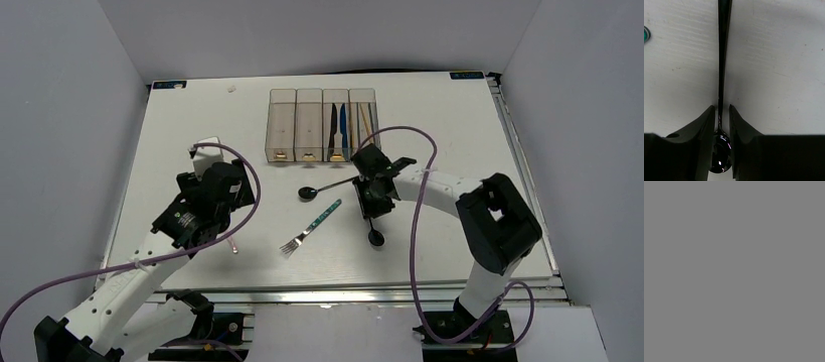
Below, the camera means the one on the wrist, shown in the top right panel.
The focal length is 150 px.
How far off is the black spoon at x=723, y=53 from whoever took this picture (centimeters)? It's 11.7 centimeters away.
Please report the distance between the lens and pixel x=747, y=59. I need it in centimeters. 12.1 centimeters.
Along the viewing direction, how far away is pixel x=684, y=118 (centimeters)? 15.6 centimeters.
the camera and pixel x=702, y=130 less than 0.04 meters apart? nope
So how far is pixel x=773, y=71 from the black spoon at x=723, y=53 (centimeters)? Approximately 4.5 centimeters.
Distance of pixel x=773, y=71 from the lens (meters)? It's 0.127 meters away.
